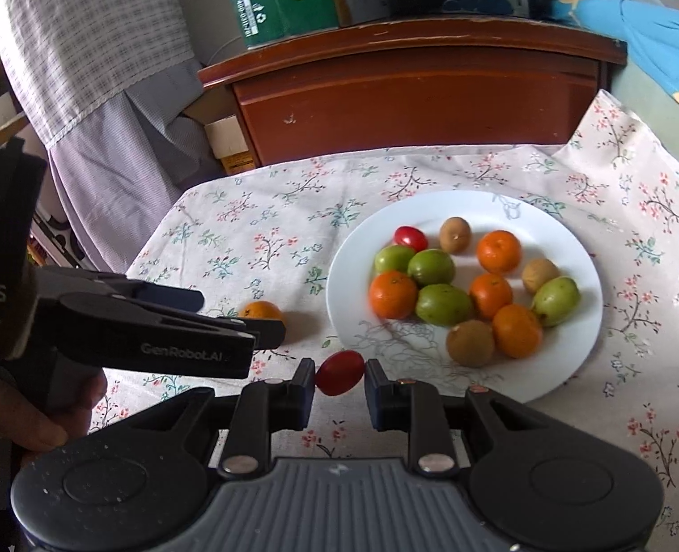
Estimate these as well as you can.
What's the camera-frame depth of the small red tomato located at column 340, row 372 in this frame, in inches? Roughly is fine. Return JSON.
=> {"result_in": 5}
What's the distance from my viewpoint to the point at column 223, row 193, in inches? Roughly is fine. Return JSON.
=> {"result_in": 16}
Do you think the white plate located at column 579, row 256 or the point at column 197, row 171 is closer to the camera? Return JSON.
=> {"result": "white plate located at column 579, row 256"}
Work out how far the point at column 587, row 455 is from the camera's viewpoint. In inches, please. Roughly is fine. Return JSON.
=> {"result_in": 2}
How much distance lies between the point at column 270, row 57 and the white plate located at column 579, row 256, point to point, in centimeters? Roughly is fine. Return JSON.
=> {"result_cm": 35}
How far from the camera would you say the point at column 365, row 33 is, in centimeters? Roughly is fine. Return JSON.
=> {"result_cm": 26}
